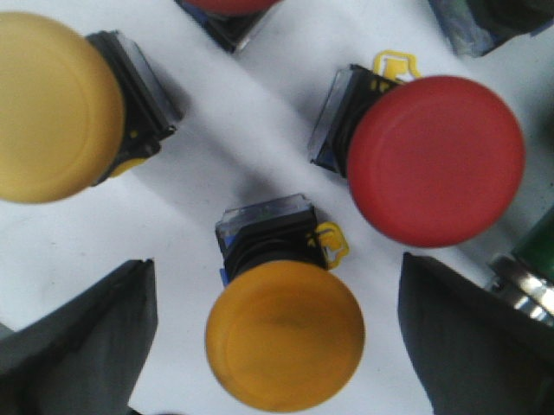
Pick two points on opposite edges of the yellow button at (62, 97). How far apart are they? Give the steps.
Actual size: about 3.4 cm
Edge pixels: (62, 25), (62, 197)
Apparent size = 197 - 25 = 172 px
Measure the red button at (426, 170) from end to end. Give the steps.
Actual size: about 3.7 cm
Edge pixels: (373, 224), (499, 98)
Apparent size = sqrt((499 - 373)^2 + (224 - 98)^2) = 178 px
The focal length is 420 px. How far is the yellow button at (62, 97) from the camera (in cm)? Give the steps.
Distance from the camera = focal length * actual size / apparent size = 420 * 3.4 / 172 = 8.3 cm
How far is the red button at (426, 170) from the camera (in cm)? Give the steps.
Distance from the camera = focal length * actual size / apparent size = 420 * 3.7 / 178 = 8.7 cm
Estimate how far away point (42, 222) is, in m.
0.165
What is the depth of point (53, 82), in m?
0.083
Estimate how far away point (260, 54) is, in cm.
15.6
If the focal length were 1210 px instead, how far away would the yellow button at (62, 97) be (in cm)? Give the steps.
Distance from the camera = focal length * actual size / apparent size = 1210 * 3.4 / 172 = 23.9 cm
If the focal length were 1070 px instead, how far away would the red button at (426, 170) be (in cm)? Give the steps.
Distance from the camera = focal length * actual size / apparent size = 1070 * 3.7 / 178 = 22.2 cm
